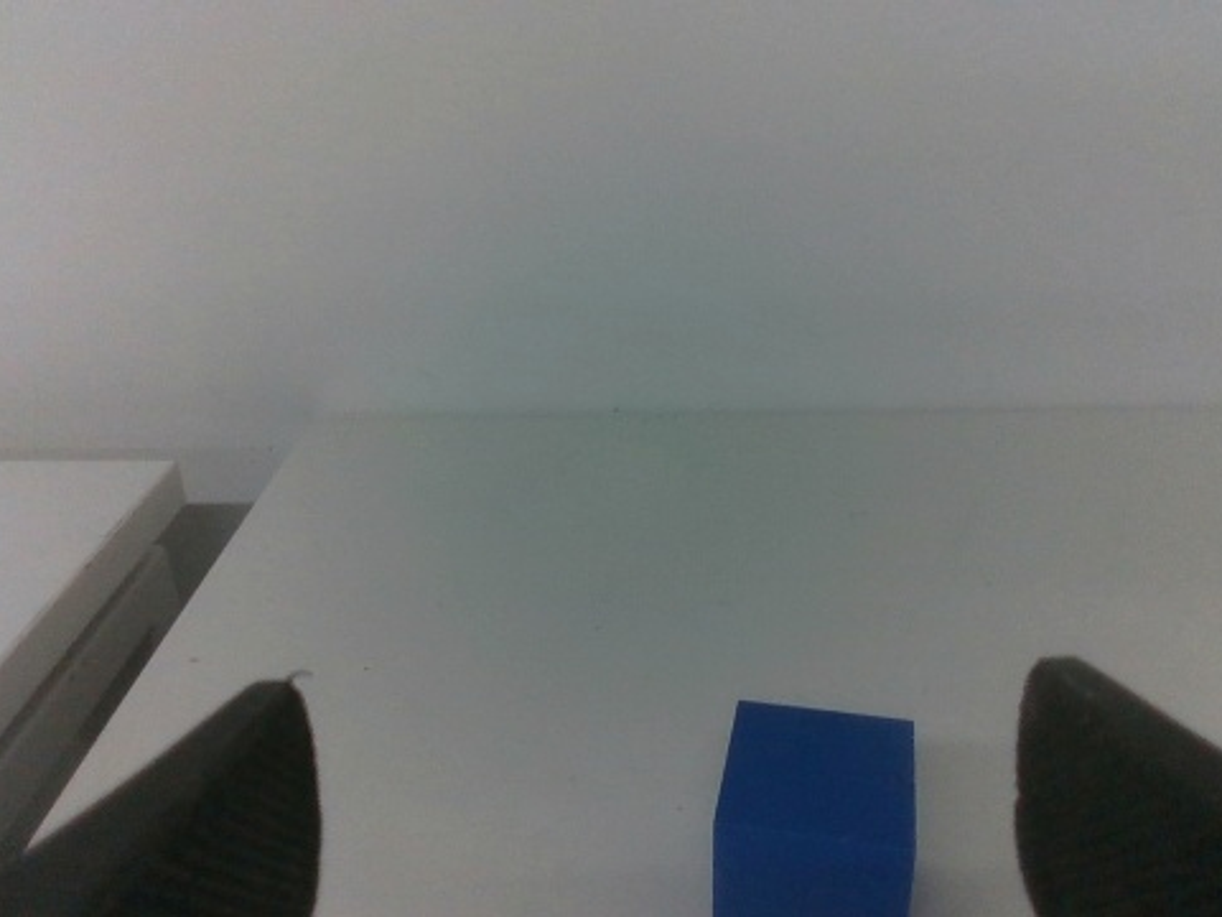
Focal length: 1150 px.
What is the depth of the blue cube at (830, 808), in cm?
28.9
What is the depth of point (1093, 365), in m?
0.62
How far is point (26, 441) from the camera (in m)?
0.67
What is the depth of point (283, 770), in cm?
10.9
